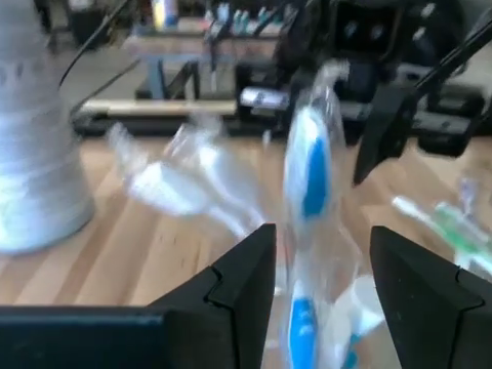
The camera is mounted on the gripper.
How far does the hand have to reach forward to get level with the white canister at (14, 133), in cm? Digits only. 15.8
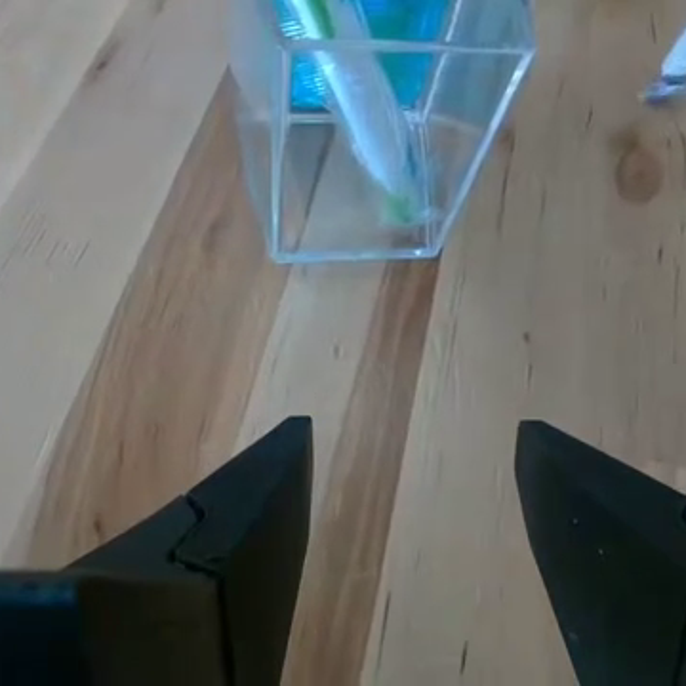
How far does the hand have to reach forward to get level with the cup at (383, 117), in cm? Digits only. 7.7
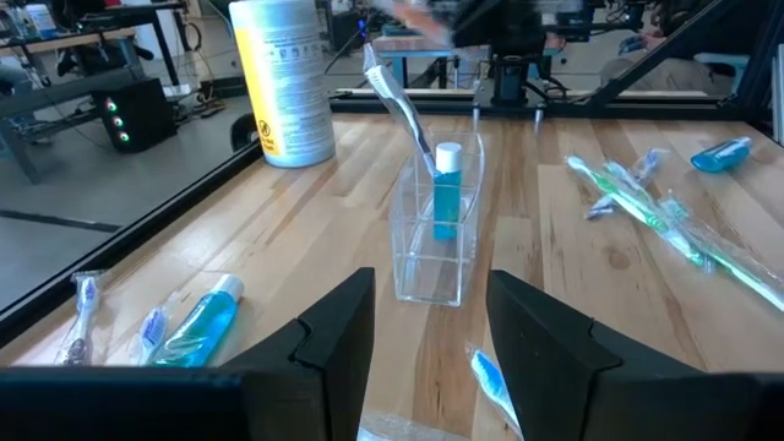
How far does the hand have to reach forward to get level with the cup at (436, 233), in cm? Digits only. 26.8
